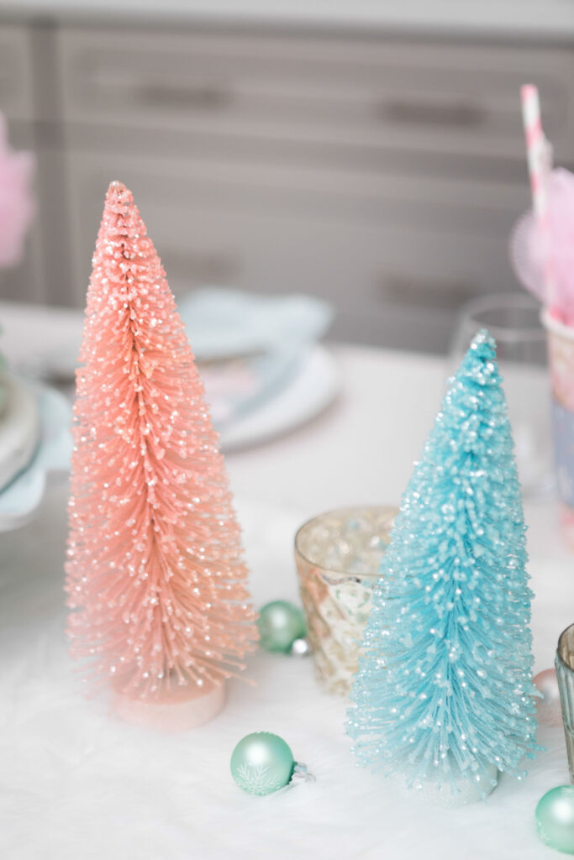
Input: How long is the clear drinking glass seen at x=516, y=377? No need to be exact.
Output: 4 inches
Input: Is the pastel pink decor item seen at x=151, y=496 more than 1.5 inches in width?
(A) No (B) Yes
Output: B
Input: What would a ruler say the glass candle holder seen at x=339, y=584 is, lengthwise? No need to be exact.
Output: 3 inches
